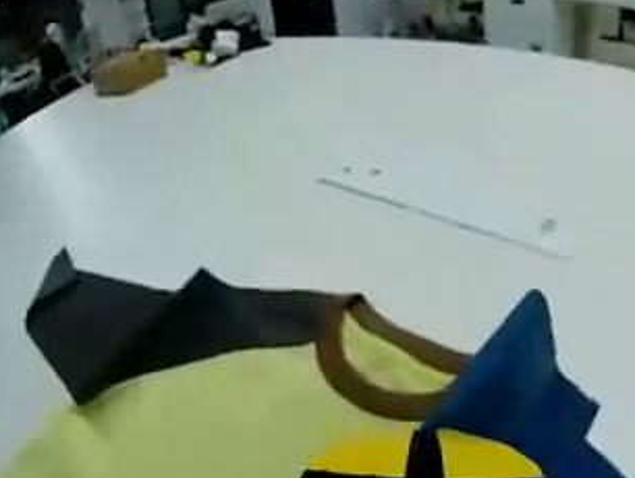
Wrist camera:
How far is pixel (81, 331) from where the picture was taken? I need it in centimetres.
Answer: Pixel (81, 331) sits about 37cm away.
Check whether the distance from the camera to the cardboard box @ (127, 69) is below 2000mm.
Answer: Yes
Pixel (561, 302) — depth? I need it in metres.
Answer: 0.28m.
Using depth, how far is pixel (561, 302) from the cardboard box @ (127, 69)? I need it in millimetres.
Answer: About 1272mm apart.
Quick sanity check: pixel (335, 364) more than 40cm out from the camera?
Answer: No
